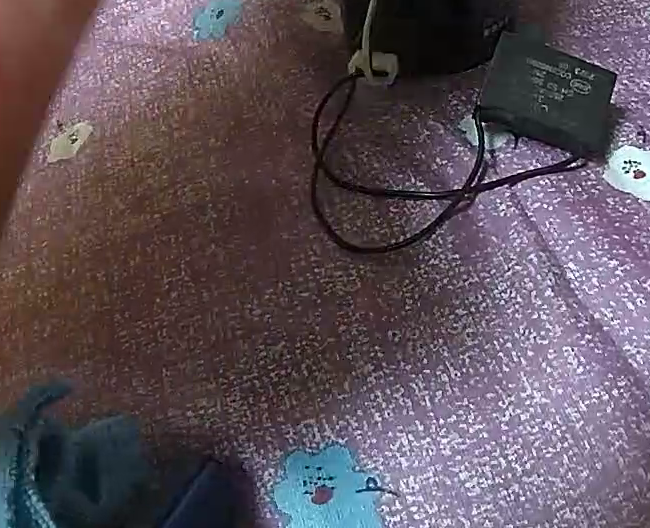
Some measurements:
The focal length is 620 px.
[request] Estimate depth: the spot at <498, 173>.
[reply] 14.5 centimeters
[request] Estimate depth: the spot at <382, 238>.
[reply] 14.1 centimeters
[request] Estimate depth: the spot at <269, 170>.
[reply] 16.2 centimeters
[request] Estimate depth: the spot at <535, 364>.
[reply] 11.5 centimeters
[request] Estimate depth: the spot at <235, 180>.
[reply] 16.3 centimeters
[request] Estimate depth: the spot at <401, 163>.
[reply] 15.3 centimeters
